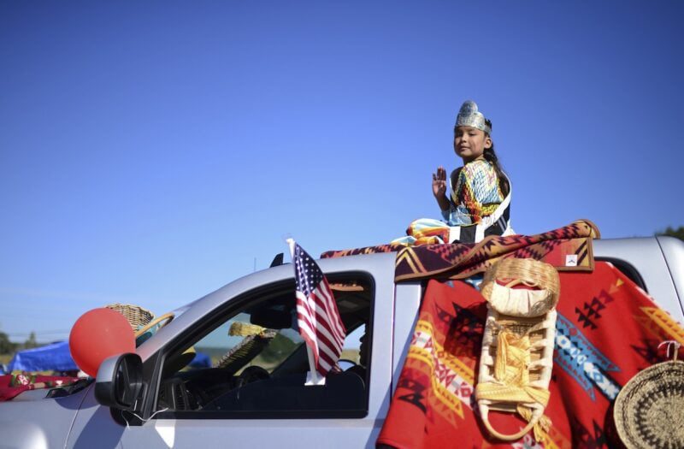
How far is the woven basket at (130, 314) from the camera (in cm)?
405.1
